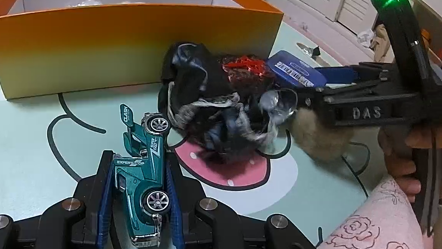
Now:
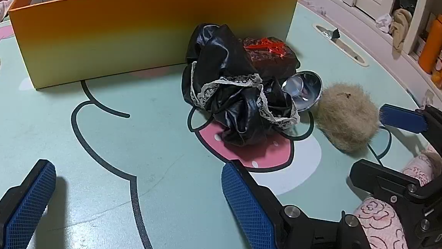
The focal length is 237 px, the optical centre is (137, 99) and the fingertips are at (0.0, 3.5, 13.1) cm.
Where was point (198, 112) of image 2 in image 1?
[175, 131]
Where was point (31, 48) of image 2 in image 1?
[5, 59]
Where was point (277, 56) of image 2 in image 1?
[256, 74]
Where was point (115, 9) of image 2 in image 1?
[94, 24]
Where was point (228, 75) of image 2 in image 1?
[207, 96]
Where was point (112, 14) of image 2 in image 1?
[91, 31]
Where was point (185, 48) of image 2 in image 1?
[160, 66]
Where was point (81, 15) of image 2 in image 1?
[58, 28]
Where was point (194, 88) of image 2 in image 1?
[172, 109]
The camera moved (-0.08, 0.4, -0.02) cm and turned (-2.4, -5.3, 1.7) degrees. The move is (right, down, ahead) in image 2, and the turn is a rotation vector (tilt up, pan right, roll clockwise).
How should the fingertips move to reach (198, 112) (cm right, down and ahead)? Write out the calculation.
Match in image 1: (175, 131)
Lens distortion: small
Corrected for the turn = (175, 131) rotated by (2.4, 5.3, -1.7) degrees = (198, 120)
Parallax in y = 120 − 112 = 8 px, too small to triangulate
Depth ≈ 15.2 cm
Right of the camera ≈ 4.1 cm
Down from the camera ≈ 0.9 cm
From the fingertips = (right, down, depth) − fingertips = (4.1, 0.9, 15.2) − (0.0, 3.5, 13.1) = (4.1, -2.6, 2.1) cm
Is that point where the fingertips would close? no
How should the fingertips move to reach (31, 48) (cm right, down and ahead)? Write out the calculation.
Match in image 1: (5, 59)
Lens distortion: too large to triangulate
Depth ≈ 14.6 cm
Right of the camera ≈ -7.1 cm
Down from the camera ≈ -3.4 cm
From the fingertips = (right, down, depth) − fingertips = (-7.1, -3.4, 14.6) − (0.0, 3.5, 13.1) = (-7.1, -6.9, 1.5) cm
Is that point where the fingertips would close? no
